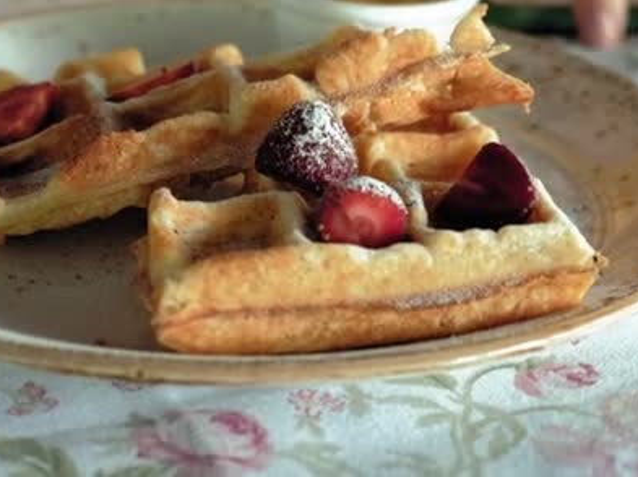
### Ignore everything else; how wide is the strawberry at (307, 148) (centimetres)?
Around 2.5 centimetres

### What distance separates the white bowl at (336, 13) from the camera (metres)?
Around 0.600 metres

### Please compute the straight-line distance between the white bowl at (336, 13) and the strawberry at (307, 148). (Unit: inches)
Around 4.5 inches

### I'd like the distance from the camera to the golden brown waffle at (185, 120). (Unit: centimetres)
Around 52.9 centimetres

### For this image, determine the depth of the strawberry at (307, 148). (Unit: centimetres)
Around 49.6 centimetres

